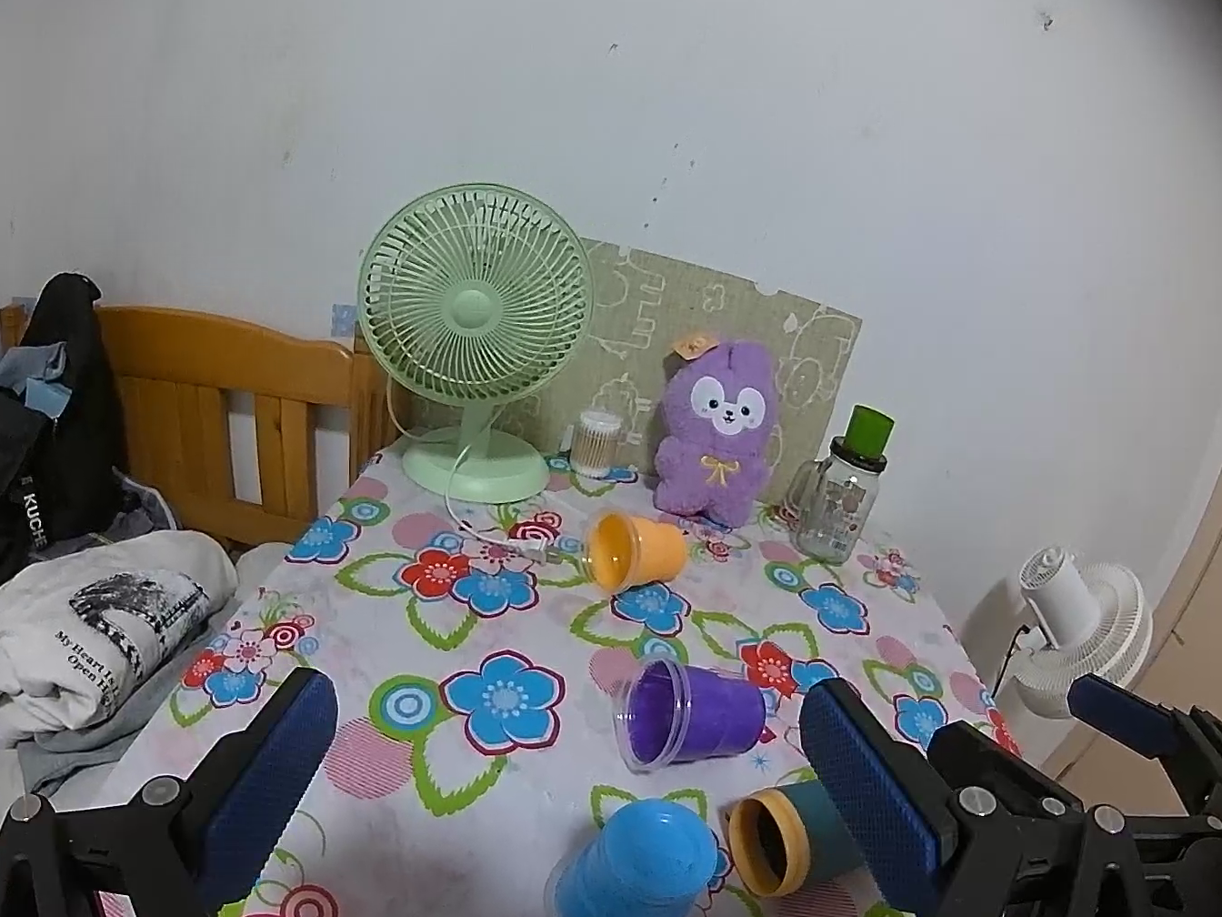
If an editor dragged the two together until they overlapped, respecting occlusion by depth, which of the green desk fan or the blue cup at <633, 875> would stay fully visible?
The blue cup.
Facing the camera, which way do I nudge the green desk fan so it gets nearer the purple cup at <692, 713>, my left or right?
Left.
